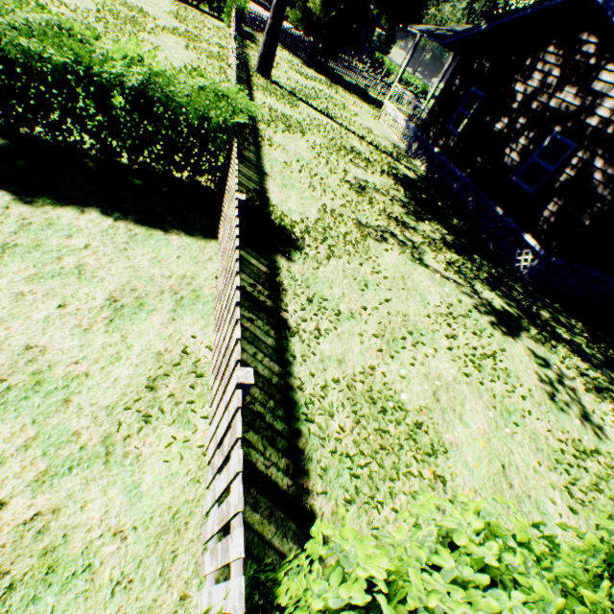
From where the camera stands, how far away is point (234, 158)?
462cm

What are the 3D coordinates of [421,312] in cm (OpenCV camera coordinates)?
(236, 11, 632)

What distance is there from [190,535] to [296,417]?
4.92 feet

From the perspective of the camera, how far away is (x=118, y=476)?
2654 mm

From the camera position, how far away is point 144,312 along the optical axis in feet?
12.5

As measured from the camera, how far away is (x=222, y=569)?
251cm

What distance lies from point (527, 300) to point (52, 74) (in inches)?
448

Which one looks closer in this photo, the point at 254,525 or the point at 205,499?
the point at 205,499

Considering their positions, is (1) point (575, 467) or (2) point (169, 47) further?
(2) point (169, 47)

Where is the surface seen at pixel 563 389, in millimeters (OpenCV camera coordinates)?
(5407, 1728, 6469)

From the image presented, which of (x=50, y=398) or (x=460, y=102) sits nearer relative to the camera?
(x=50, y=398)

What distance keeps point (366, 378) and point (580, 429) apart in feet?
15.1

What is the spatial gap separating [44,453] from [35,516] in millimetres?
464

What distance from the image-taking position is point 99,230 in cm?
443

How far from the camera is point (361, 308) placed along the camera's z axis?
18.4 ft

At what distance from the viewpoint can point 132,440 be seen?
287 cm

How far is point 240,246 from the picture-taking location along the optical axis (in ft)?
17.9

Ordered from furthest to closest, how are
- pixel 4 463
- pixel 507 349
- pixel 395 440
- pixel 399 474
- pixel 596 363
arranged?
pixel 596 363
pixel 507 349
pixel 395 440
pixel 399 474
pixel 4 463

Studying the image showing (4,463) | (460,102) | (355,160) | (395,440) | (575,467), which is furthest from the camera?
(460,102)

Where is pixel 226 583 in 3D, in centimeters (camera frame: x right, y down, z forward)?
(-42, 146, 162)

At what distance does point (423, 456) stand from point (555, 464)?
262 cm

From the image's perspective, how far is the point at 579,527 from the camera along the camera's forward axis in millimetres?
4180

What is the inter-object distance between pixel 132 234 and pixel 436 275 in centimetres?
660
